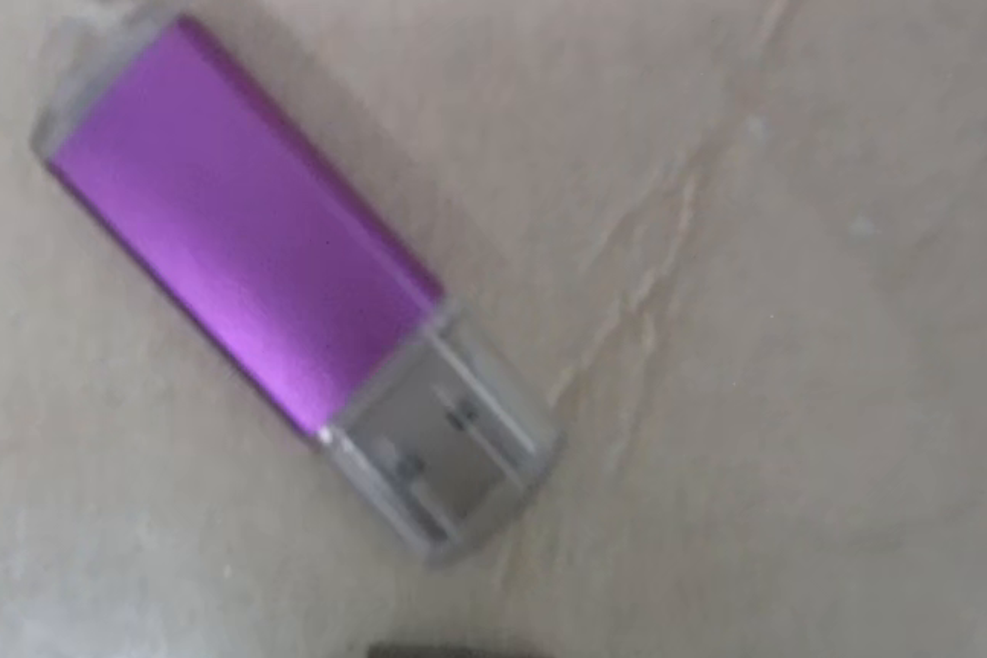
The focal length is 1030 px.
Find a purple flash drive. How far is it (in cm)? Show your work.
Pixel: (167, 139)
Edges: (222, 349), (371, 209)
Apparent size = sqrt((371 - 222)^2 + (349 - 209)^2) = 204 px
Actual size: about 1.7 cm
Depth = focal length * actual size / apparent size = 1030 * 1.7 / 204 = 8.6 cm
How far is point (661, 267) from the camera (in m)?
0.093
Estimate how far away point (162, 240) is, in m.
0.087
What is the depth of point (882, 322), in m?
0.093
